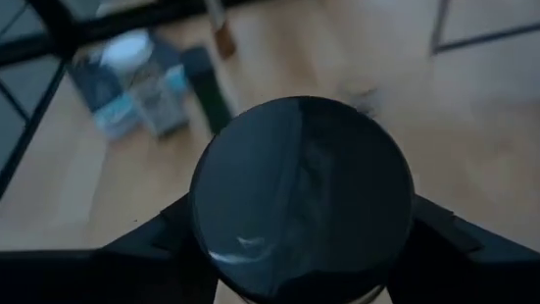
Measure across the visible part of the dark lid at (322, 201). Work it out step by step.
Physical size ≈ 4.6 cm
Edge pixels: (191, 199), (410, 203)
Size in the image = √((410 - 191)² + (203 - 199)²) = 219 px
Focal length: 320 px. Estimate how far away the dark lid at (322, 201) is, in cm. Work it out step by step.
Distance = focal length × physical size / size in the image = 320 × 4.6 / 219 = 6.7 cm
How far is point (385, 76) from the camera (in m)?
0.357
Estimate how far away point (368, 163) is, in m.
0.070
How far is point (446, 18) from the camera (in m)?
0.405
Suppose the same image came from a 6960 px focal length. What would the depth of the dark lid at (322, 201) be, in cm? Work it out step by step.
Distance = focal length × physical size / size in the image = 6960 × 4.6 / 219 = 146.2 cm
